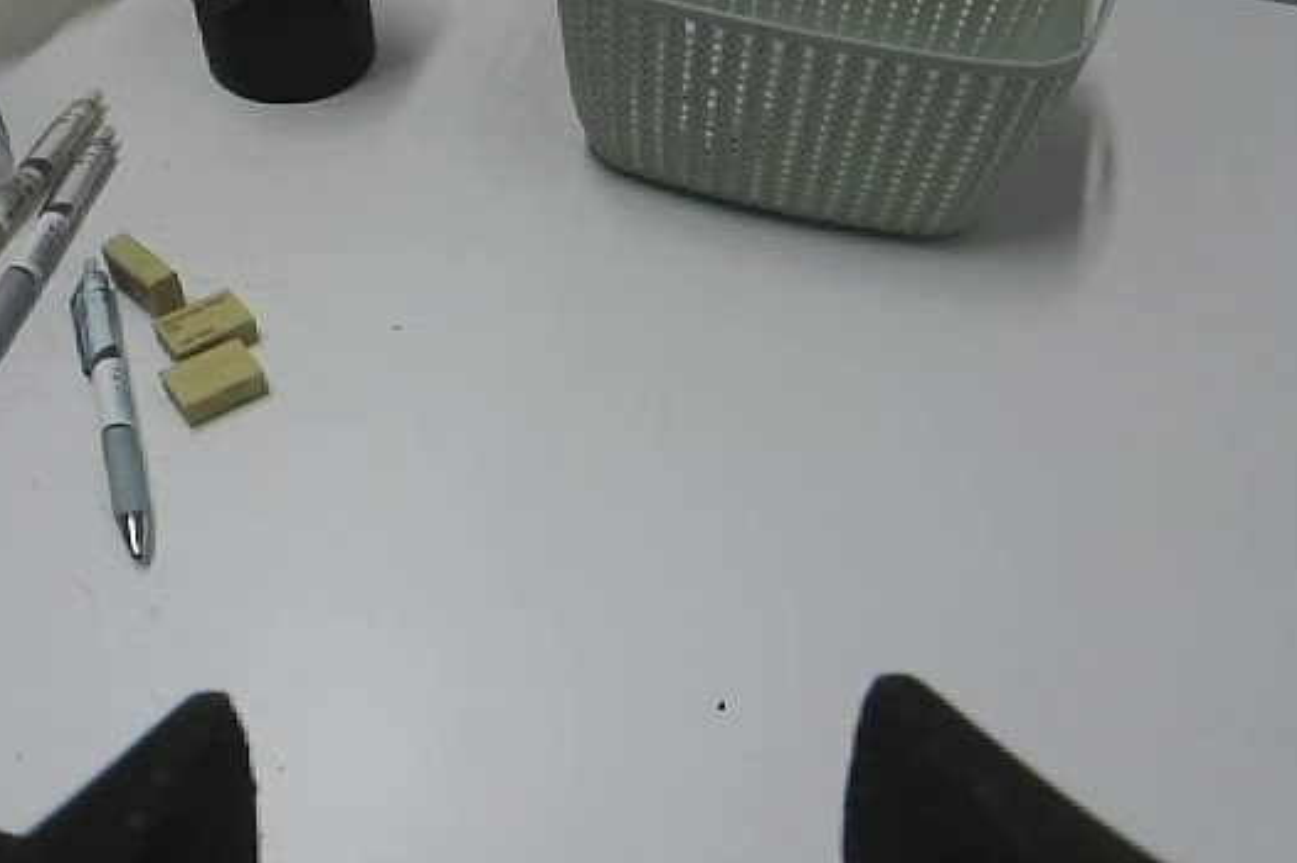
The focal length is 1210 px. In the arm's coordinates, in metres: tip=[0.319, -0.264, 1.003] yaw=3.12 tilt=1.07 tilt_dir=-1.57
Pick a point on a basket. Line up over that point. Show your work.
Basket: pixel (834, 102)
Where the gripper would land: below the picture
Offset right in the picture ≈ 0.101 m
Offset up in the picture ≈ 0.329 m
Picture right, in the arm's axes = (cos(yaw), sin(yaw)) = (cos(3.12), sin(3.12)) = (-1.000, 0.022)
Picture up, in the arm's axes = (-sin(yaw), cos(yaw)) = (-0.022, -1.000)
Move = offset right × picture right + offset up × picture up = 0.101 × (-1.000, 0.022) + 0.329 × (-0.022, -1.000) = (-0.108, -0.327) m
New position = tip + move = (0.319, -0.264) + (-0.108, -0.327) = (0.211, -0.591) m
Distance to move = √((-0.108)² + (-0.327)²) = 0.344 m
Lined up already (within 0.02 m)? 0.344 ≥ 0.02, so no
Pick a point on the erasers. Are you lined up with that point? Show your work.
Erasers: pixel (181, 348)
Where the gripper would land: below the picture
Offset right in the picture ≈ -0.134 m
Offset up in the picture ≈ 0.259 m
Picture right, in the arm's axes = (cos(yaw), sin(yaw)) = (cos(3.12), sin(3.12)) = (-1.000, 0.022)
Picture up, in the arm's axes = (-sin(yaw), cos(yaw)) = (-0.022, -1.000)
Move = offset right × picture right + offset up × picture up = -0.134 × (-1.000, 0.022) + 0.259 × (-0.022, -1.000) = (0.128, -0.262) m
New position = tip + move = (0.319, -0.264) + (0.128, -0.262) = (0.447, -0.526) m
Distance to move = √(0.128² + (-0.262)²) = 0.292 m
Lined up (within 0.02 m)? 0.292 ≥ 0.02, so no
